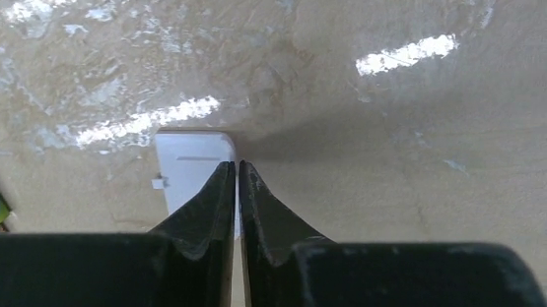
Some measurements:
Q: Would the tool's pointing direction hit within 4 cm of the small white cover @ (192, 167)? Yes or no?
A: yes
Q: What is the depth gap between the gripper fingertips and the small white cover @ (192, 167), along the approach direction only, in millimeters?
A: 9 mm
